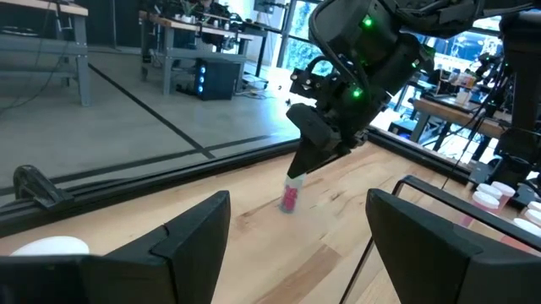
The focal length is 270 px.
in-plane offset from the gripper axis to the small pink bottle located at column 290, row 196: Right 13mm / down 132mm.
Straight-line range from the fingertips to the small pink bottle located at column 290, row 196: 279mm.
